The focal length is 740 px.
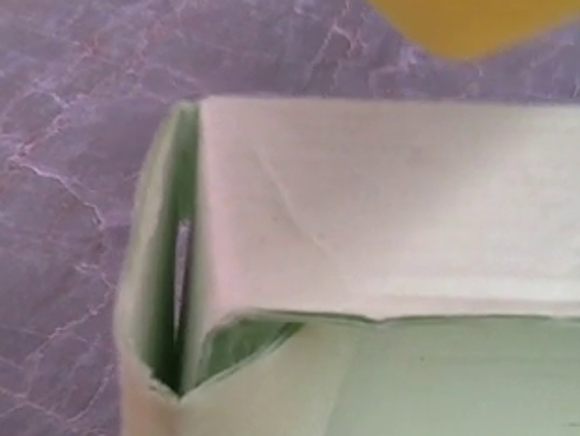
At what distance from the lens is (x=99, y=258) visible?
199 mm

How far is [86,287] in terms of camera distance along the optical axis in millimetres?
191

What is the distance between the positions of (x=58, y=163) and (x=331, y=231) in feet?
0.569

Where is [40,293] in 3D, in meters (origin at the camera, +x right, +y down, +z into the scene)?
(-0.066, 0.020, 0.187)

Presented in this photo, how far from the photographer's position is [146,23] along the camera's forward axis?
0.292m

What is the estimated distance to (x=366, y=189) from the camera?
0.077m

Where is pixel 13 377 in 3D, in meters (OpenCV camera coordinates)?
(-0.066, 0.038, 0.168)

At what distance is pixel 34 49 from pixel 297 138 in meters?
0.220

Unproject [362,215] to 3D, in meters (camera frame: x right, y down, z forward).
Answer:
(0.007, 0.000, 0.074)

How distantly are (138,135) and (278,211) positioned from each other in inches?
6.97

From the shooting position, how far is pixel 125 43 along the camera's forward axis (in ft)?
0.920

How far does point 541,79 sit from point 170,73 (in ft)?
0.445

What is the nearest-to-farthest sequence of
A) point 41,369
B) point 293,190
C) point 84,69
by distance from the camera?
1. point 293,190
2. point 41,369
3. point 84,69

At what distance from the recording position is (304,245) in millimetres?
70

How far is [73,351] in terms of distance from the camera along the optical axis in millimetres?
176

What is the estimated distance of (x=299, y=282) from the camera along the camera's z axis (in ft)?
0.217

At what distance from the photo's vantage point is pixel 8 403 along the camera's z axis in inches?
6.38

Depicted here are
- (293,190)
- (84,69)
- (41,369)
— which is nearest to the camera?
(293,190)

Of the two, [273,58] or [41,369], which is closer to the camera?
[41,369]

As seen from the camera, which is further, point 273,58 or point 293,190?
point 273,58

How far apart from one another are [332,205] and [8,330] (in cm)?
13.1
